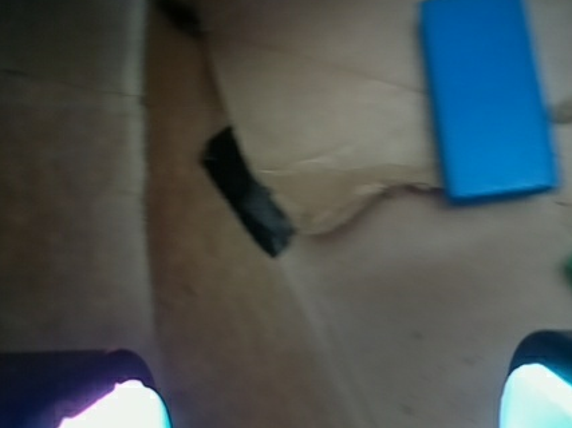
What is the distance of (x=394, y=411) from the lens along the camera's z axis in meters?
0.152

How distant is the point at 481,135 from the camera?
12.4cm

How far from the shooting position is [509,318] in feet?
0.464

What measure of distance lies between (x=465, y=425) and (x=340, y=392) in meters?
0.045

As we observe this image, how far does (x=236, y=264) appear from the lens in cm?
16.0

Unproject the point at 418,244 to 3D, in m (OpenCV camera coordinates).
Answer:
(0.045, 0.010, 0.150)

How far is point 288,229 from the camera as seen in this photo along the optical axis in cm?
15.9

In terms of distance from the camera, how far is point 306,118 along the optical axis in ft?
0.513

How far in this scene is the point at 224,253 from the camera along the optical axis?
15.9cm

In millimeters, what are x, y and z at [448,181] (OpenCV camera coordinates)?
(47, -10, 127)

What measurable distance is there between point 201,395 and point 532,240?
5.04 inches

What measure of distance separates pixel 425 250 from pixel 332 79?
6.8 cm

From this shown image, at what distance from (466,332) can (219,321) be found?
86 millimetres

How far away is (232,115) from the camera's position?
0.164 metres

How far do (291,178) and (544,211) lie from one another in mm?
85

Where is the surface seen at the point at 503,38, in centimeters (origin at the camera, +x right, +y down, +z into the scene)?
(6.2, -5.1, 12.3)

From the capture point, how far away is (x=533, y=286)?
139 mm

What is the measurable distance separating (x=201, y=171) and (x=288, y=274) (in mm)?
48
